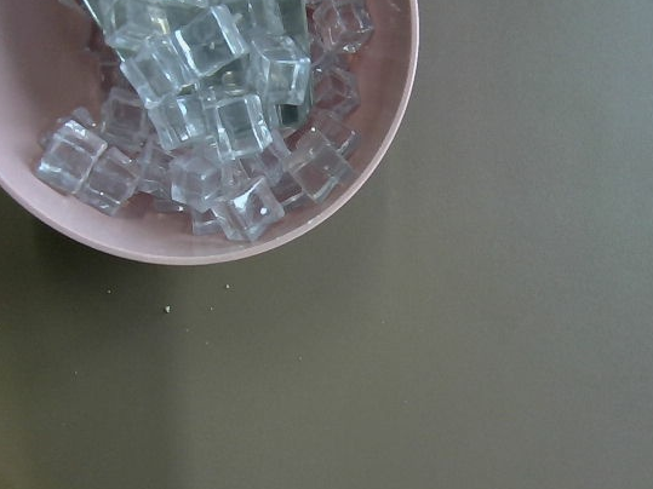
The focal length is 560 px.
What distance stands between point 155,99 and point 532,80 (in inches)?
9.10

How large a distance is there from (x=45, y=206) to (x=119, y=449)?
6.64 inches

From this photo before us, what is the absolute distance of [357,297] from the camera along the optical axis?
1.129 ft

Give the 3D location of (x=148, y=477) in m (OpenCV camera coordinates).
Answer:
(-0.107, 0.141, 0.335)

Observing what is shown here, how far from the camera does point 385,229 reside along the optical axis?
345 mm

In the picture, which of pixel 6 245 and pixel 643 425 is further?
pixel 643 425

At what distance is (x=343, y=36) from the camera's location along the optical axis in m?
0.286

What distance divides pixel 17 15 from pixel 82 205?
96 mm

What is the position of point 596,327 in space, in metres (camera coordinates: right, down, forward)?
(0.173, 0.053, 0.358)

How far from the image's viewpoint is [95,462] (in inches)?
13.06

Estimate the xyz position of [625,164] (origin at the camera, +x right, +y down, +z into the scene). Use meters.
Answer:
(0.190, -0.051, 0.358)

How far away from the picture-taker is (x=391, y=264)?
1.133ft

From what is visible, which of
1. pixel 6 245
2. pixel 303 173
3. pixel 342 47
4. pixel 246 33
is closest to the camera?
pixel 246 33

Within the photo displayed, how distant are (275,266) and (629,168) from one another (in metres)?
0.233

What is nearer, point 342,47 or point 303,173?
point 303,173

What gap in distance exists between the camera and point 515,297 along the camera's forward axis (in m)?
0.353

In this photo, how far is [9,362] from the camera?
1.070 feet

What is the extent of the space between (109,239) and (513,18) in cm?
27.2

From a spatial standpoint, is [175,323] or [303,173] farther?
[175,323]

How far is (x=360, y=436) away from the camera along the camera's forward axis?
0.346 meters

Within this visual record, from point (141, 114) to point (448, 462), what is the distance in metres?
0.273

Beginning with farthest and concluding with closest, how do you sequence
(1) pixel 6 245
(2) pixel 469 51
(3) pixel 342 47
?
(2) pixel 469 51 > (1) pixel 6 245 > (3) pixel 342 47

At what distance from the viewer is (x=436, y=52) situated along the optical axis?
345 mm
